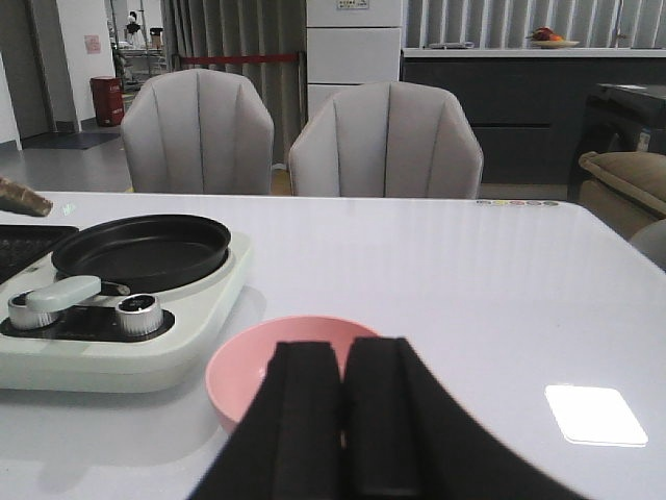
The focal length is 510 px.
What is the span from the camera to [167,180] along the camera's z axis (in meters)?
1.771

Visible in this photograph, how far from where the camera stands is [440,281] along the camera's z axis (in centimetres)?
60.4

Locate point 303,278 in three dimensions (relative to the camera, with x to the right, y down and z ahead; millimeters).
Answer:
(-32, 48, 609)

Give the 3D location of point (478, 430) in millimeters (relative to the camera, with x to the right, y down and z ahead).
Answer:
(22, 29, 76)

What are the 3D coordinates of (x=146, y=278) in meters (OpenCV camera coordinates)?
(-0.156, 0.034, 0.437)

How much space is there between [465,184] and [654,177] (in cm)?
54.3

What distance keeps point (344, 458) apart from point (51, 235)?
600 mm

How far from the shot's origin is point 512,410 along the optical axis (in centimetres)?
39.5

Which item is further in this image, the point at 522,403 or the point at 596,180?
the point at 596,180

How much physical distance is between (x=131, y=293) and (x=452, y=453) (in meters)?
0.411

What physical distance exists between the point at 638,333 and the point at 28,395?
1.788 ft

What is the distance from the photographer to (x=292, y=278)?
1.999 feet

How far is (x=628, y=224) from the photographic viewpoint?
138.0 cm

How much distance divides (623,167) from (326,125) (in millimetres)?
861

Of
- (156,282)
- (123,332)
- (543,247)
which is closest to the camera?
(123,332)

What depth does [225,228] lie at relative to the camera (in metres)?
0.541

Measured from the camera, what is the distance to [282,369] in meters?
0.097

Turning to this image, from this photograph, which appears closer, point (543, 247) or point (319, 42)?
point (543, 247)

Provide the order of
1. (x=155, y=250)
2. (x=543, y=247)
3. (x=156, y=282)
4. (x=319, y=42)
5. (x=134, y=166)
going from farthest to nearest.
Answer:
(x=319, y=42), (x=134, y=166), (x=543, y=247), (x=155, y=250), (x=156, y=282)

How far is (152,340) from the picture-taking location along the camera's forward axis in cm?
37.7

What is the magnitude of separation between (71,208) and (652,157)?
1.489m

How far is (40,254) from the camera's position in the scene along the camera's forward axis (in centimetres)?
52.5

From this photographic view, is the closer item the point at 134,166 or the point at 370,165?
the point at 370,165
